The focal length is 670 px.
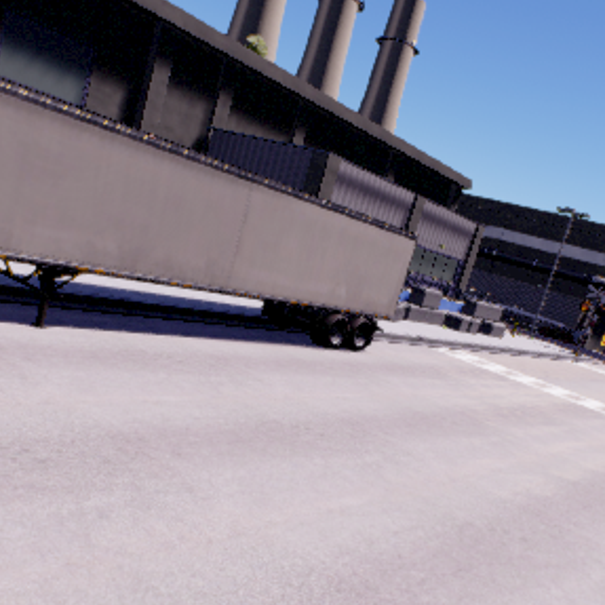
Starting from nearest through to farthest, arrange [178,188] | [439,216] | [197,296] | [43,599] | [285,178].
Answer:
[43,599] → [178,188] → [197,296] → [285,178] → [439,216]

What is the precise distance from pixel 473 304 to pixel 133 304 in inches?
1091

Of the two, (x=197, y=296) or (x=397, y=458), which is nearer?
(x=397, y=458)

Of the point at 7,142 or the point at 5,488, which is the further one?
the point at 7,142

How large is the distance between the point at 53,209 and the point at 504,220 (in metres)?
58.0

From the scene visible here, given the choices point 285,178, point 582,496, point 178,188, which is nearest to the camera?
point 582,496

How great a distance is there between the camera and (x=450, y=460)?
11760mm

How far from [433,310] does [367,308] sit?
55.2 ft

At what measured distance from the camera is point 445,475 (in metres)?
10.8

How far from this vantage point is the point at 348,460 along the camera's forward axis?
10.2 metres

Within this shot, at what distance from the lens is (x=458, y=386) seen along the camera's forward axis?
20.2 metres

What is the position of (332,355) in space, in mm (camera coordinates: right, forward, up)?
(912, 19413, -1595)

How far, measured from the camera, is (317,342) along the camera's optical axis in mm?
19999

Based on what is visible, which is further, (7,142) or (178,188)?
(178,188)

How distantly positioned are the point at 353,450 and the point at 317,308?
840 centimetres

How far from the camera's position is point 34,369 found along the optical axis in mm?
10474

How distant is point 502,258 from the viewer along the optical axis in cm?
6331

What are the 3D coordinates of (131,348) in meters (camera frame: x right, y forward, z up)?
(-3.31, 13.50, -0.98)

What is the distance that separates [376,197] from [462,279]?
38.8 ft

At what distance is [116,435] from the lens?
868 centimetres

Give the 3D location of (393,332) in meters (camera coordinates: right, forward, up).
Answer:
(3.83, 27.69, -1.32)

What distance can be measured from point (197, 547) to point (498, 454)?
8552mm

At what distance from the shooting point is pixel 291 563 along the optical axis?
21.2 feet
